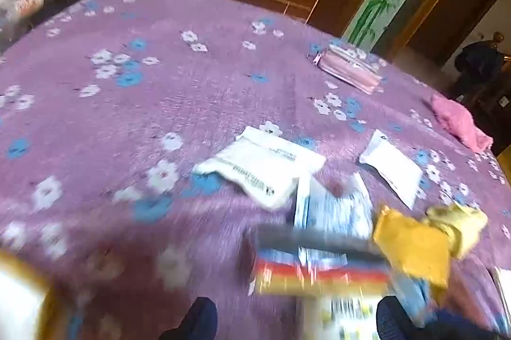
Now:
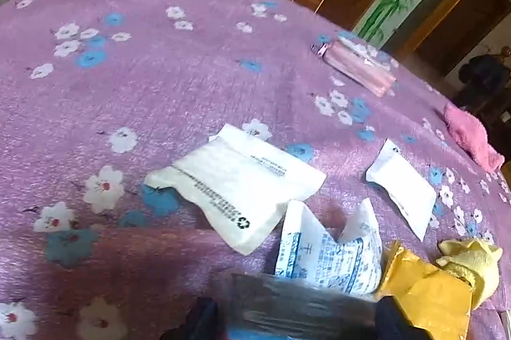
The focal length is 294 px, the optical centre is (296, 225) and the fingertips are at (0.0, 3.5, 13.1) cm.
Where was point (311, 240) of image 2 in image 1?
[317, 199]
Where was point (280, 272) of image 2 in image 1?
[297, 222]
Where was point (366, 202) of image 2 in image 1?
[357, 175]
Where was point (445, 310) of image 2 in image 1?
[427, 252]
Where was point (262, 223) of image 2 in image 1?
[283, 191]
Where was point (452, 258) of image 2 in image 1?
[434, 218]
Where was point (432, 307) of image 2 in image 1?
[415, 249]
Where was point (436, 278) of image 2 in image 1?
[418, 229]
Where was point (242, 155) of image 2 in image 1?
[262, 147]
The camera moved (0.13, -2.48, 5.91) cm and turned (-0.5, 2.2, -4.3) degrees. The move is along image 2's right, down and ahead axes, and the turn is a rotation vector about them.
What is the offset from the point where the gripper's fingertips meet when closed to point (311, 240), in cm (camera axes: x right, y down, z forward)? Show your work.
Match in image 1: (317, 199)
Lens distortion: small
Without the rotation = (317, 199) rotated by (0.5, -2.2, 4.3) degrees = (308, 198)
Parallax in y = 198 - 240 = -42 px
Pixels from centre = 198 - 225 = -27 px
Depth = (focal length * move down - pixels from centre * move ahead) / parallax = (294 * (-2.48) - (-27) * 5.91) / (-42) = (-729.12 - (-159.57)) / (-42) = -569.55 / (-42) = 13.6 cm
Right of the camera = (x - centre x) * depth / focal length = (311 - 296) * 13.6 / 294 = 0.7 cm
Down from the camera = (y - centre y) * depth / focal length = (240 - 225) * 13.6 / 294 = 0.7 cm
From the fingertips = (right, down, depth) - fingertips = (0.7, 0.7, 13.6) - (0.0, 3.5, 13.1) = (0.7, -2.8, 0.5) cm
Is that point where the fingertips would close? no
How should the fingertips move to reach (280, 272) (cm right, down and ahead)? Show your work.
Match in image 1: (297, 222)
Lens distortion: small
Without the rotation = (297, 222) rotated by (0.5, -2.2, 4.3) degrees = (286, 219)
Parallax in y = 219 - 272 = -53 px
Pixels from centre = 219 - 225 = -6 px
Depth = (focal length * move down - pixels from centre * move ahead) / parallax = (294 * (-2.48) - (-6) * 5.91) / (-53) = (-729.12 - (-35.46)) / (-53) = -693.66 / (-53) = 13.1 cm
Right of the camera = (x - centre x) * depth / focal length = (280 - 296) * 13.1 / 294 = -0.7 cm
Down from the camera = (y - centre y) * depth / focal length = (272 - 225) * 13.1 / 294 = 2.1 cm
From the fingertips = (right, down, depth) - fingertips = (-0.7, 2.1, 13.1) - (0.0, 3.5, 13.1) = (-0.7, -1.4, 0.0) cm
Is that point where the fingertips would close? maybe
